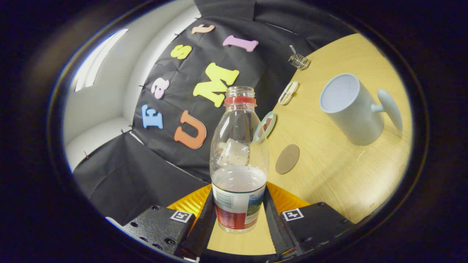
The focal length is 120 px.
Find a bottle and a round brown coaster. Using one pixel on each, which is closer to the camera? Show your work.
Bottle: pixel (239, 156), depth ~ 9.8 cm
Round brown coaster: pixel (286, 161), depth ~ 34.4 cm
Depths: 9.8 < 34.4
Closer: bottle
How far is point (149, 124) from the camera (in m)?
1.07
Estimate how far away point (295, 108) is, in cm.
46.2
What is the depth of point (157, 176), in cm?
83.8
